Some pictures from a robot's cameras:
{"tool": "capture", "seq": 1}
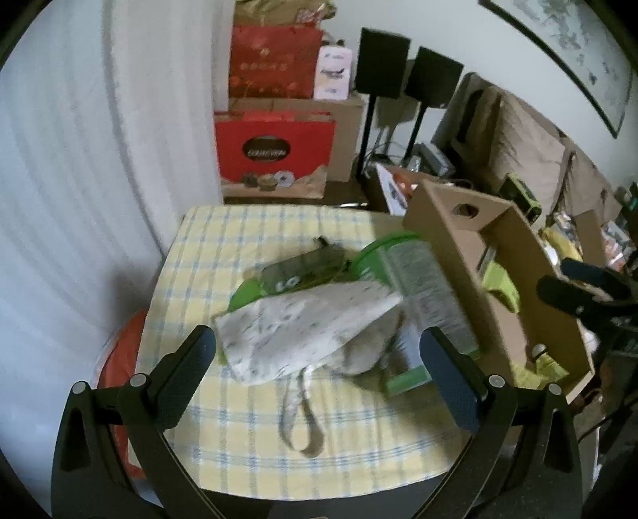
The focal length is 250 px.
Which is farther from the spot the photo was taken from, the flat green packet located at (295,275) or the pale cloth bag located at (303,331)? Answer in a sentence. It's the flat green packet.
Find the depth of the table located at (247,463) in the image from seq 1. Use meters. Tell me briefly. 0.169 m, roughly.
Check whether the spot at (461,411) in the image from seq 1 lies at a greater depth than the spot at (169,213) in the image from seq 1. No
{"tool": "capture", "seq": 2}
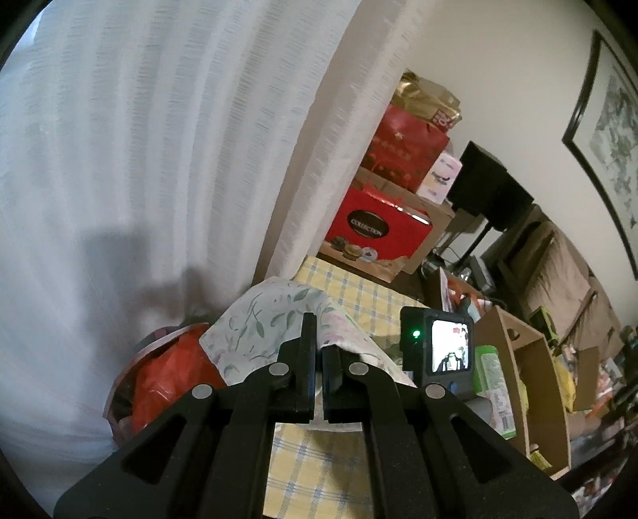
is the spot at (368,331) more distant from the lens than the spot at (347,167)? Yes
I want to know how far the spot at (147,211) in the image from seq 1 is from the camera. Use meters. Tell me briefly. About 0.289 m.
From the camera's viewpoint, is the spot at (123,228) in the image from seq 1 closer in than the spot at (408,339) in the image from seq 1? No
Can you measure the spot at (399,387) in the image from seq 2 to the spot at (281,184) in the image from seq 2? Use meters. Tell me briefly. Just about 0.268 m.
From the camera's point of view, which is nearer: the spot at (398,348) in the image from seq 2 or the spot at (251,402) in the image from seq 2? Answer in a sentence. The spot at (251,402) in the image from seq 2 is closer.
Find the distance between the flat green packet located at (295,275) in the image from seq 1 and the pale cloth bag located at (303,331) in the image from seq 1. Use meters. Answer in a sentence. I get 0.080 m.
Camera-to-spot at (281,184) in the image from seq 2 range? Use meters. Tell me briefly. Roughly 0.294 m from the viewpoint.
